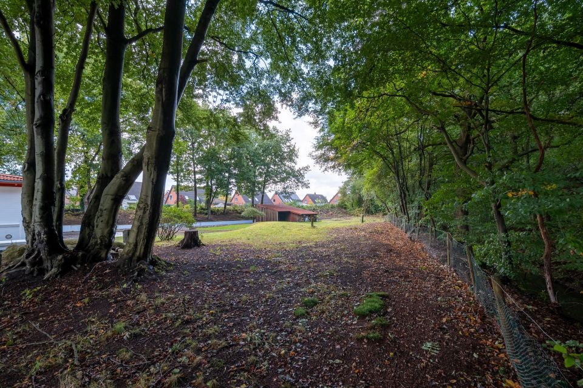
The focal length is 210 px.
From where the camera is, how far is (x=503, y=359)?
251cm

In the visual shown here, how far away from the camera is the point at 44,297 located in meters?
3.46

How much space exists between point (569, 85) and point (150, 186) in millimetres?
8694

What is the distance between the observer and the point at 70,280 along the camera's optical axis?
3.84m

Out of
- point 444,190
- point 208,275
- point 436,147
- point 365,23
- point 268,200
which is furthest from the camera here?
point 268,200

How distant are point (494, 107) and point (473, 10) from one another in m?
2.29

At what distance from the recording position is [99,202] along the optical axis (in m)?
4.80

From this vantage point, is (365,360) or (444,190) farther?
(444,190)

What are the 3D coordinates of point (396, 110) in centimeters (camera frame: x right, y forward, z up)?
(304, 620, 243)

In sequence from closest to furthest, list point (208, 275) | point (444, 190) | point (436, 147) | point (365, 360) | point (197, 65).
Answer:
point (365, 360), point (208, 275), point (444, 190), point (197, 65), point (436, 147)

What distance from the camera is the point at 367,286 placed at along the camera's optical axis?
4.59 meters

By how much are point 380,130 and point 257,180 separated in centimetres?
2663

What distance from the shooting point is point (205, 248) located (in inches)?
331

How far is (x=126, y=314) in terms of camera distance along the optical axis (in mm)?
3082

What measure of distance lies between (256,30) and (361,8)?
4022 mm

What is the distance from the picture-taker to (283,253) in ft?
25.2

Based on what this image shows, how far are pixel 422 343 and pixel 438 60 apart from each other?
16.4 feet

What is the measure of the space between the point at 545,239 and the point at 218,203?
48.2 m

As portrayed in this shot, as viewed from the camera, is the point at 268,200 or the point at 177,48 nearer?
the point at 177,48

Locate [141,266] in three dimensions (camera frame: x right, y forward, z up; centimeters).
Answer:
(-304, 432, -146)

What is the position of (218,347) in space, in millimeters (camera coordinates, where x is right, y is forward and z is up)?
(-873, 2549, -1834)

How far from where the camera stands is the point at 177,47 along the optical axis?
14.5 ft

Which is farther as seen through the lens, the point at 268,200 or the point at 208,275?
the point at 268,200
